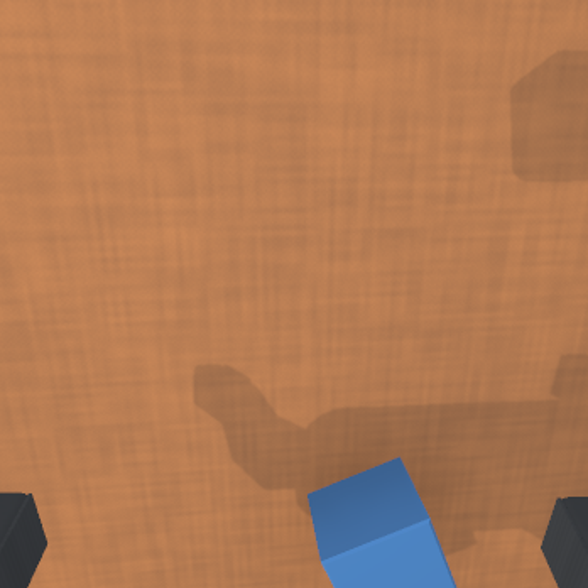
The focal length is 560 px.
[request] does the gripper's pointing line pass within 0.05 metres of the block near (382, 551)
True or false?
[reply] False.
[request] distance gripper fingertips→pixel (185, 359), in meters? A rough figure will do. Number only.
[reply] 0.09
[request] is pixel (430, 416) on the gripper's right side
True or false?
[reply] True.
